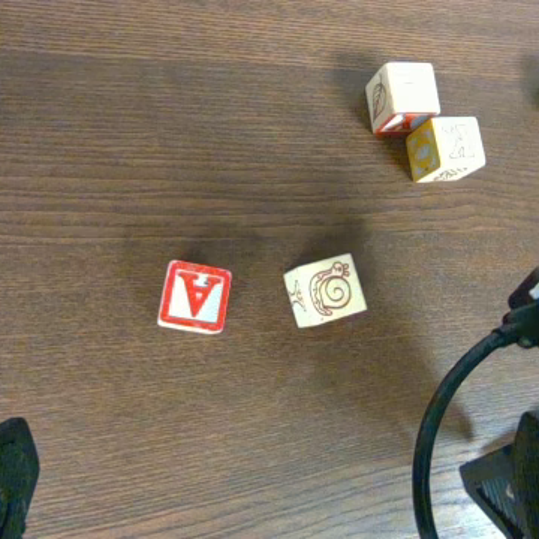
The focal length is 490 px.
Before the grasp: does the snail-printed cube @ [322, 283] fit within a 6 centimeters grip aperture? yes
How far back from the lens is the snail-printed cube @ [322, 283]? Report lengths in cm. 24.4 centimeters
